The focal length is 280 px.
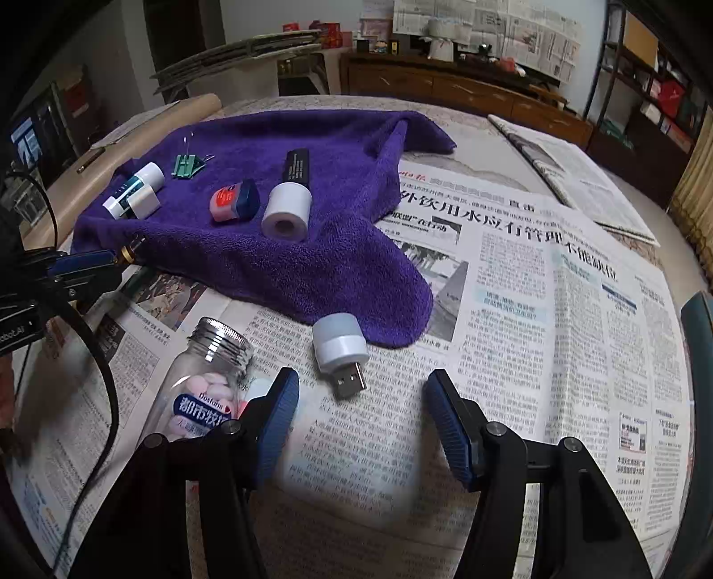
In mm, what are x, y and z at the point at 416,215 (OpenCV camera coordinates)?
(43, -54, 192)

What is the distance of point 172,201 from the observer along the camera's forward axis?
22.1cm

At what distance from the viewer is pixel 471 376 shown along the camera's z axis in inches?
4.78

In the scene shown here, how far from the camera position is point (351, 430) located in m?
0.110

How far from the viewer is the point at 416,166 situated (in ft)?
0.779

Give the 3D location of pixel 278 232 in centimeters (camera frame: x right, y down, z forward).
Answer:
(-4.7, -3.5, 16.1)

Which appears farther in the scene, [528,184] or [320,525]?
[528,184]

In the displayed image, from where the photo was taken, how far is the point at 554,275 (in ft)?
0.502

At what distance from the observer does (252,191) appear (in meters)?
0.188

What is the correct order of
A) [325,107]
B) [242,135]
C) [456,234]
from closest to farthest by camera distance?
[456,234], [242,135], [325,107]

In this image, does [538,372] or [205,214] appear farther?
[205,214]

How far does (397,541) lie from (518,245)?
194 mm

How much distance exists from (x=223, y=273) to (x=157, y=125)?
48.0 cm

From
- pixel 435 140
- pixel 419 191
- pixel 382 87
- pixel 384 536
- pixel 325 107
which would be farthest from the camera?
pixel 382 87

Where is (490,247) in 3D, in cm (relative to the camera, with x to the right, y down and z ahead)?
(9.2, -3.0, 17.2)

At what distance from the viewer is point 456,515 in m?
0.083

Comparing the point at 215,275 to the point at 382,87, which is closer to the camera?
the point at 215,275

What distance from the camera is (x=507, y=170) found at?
24.6cm

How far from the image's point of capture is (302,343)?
136 millimetres

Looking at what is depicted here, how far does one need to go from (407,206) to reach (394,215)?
15mm

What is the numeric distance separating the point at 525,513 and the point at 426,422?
2.81 inches

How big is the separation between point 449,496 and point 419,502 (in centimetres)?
1.4

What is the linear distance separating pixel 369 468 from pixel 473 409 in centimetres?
5.3
